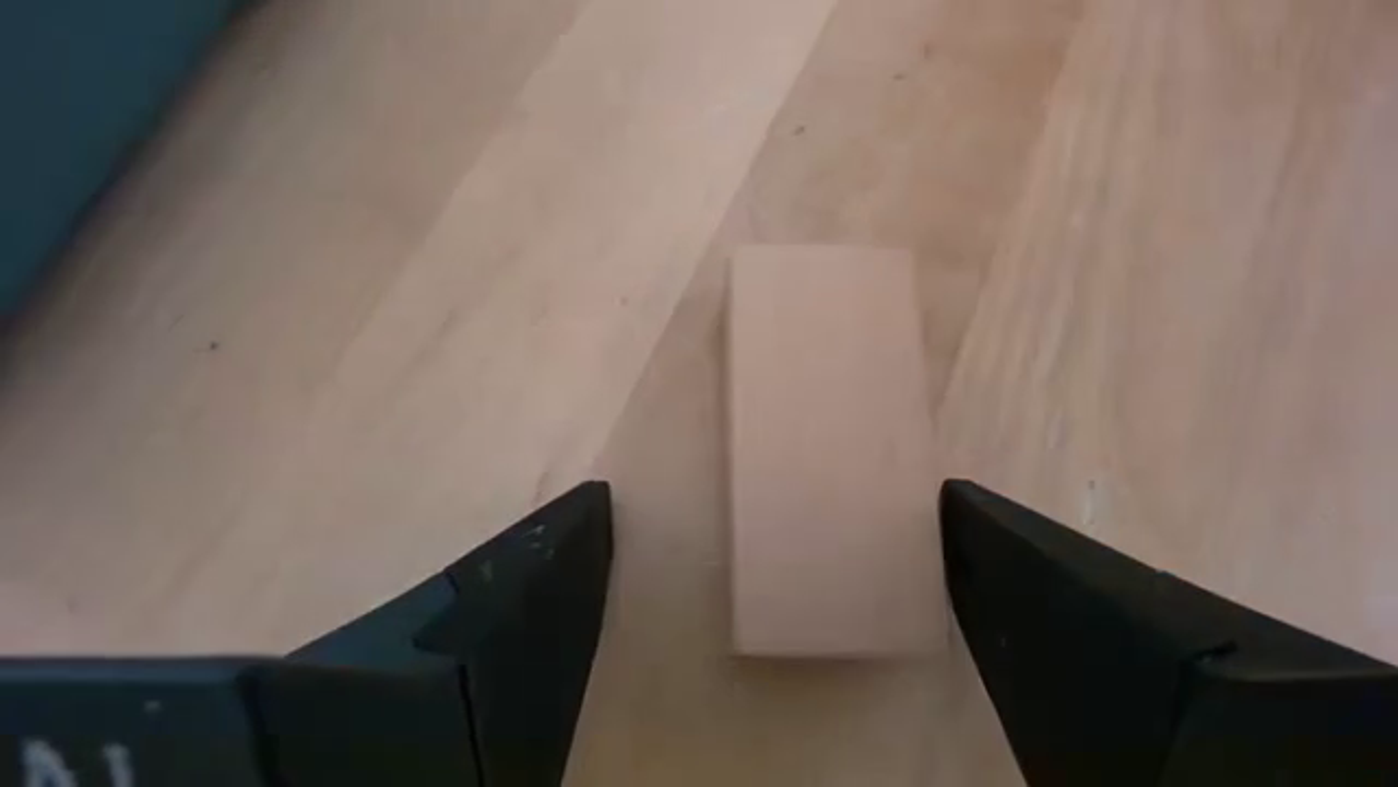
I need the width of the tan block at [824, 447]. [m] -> Close to 0.03 m.
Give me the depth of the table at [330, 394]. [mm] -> It's roughly 112 mm from the lens.
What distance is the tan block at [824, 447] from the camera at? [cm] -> About 10 cm.
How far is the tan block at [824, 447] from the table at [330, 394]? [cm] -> 8 cm
